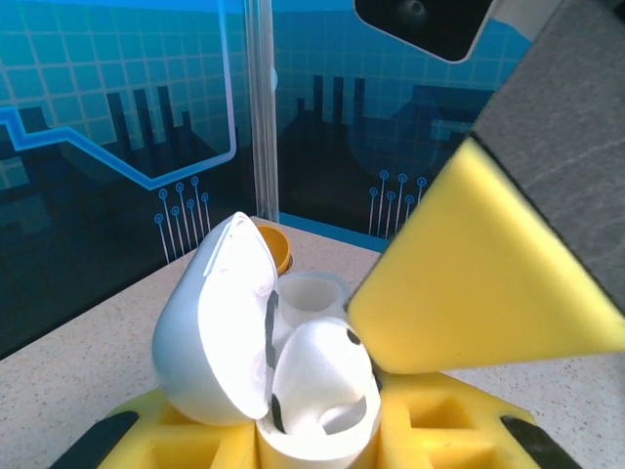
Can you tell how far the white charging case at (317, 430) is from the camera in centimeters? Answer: 5.9 centimeters.
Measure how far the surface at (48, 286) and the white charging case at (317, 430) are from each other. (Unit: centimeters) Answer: 58.8 centimeters.
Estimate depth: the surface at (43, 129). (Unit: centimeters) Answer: 47.0 centimeters.
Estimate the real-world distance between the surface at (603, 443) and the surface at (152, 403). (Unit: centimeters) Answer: 49.5 centimeters.
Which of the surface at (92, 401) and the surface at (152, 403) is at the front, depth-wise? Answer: The surface at (152, 403).
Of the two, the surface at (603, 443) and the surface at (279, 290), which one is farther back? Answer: The surface at (603, 443).
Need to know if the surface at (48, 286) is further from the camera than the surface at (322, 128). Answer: Nope.
